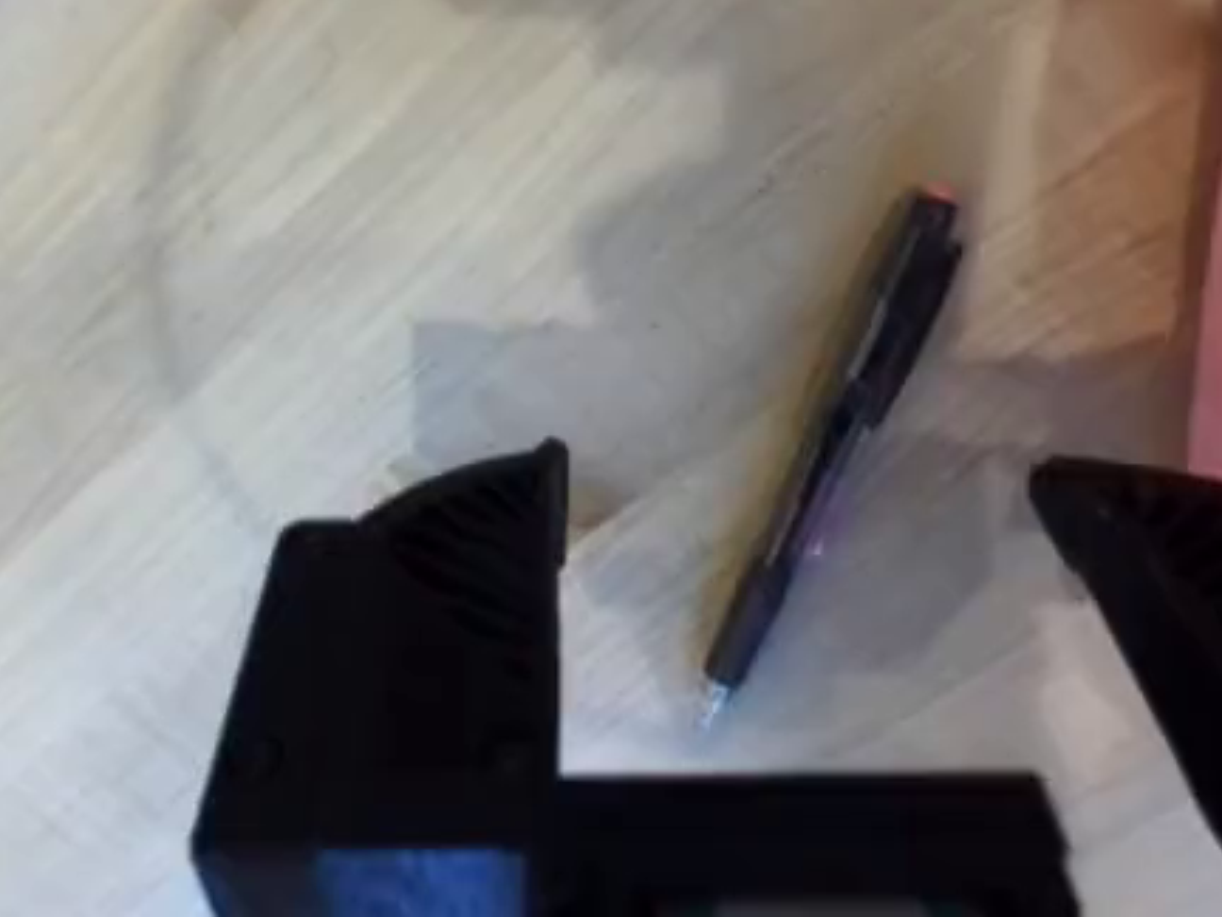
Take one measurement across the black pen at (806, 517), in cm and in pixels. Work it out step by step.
Actual size ~ 12.8 cm
Opposite edges: (732, 694), (943, 197)
Apparent size = sqrt((943 - 732)**2 + (694 - 197)**2) = 540 px
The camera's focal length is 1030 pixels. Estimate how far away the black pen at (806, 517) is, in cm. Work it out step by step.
Distance = focal length * actual size / apparent size = 1030 * 12.8 / 540 = 24.4 cm
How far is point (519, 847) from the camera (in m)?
0.10
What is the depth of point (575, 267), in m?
0.24
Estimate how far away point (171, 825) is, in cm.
28.9
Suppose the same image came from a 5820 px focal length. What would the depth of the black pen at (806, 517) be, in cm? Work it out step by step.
Distance = focal length * actual size / apparent size = 5820 * 12.8 / 540 = 138.0 cm
